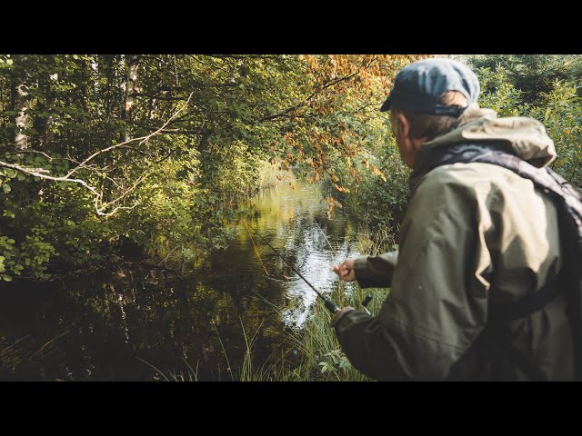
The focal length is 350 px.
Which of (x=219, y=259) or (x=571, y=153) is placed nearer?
(x=571, y=153)

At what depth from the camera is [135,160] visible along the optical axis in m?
6.01

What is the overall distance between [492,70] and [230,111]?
12997 mm

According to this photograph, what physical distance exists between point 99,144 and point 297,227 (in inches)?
284

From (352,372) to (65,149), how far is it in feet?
19.7

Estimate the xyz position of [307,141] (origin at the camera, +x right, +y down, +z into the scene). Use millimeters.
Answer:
(276, -1261, 5672)

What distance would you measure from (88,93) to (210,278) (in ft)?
14.5

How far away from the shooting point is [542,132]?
42.3 inches

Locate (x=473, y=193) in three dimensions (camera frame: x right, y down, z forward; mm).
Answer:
(476, -65, 902)

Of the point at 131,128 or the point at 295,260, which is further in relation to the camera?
the point at 295,260

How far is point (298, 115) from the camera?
5.52 meters

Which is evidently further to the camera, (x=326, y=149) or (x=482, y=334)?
(x=326, y=149)

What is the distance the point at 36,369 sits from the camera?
464 cm

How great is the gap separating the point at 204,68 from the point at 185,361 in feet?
16.7

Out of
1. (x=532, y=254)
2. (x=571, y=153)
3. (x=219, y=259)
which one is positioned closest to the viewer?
(x=532, y=254)

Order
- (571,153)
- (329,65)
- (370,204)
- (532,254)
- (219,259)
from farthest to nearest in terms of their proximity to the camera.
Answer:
(370,204)
(219,259)
(571,153)
(329,65)
(532,254)

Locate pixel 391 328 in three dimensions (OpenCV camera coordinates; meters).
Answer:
(0.28, 0.31, 0.96)

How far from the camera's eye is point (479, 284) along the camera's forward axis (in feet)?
2.96

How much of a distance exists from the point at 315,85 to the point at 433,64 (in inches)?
175

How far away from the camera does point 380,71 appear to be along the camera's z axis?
4805 millimetres

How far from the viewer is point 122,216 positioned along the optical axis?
647 cm

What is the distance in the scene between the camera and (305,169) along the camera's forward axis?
6031 mm

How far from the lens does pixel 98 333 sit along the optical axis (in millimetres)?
5555
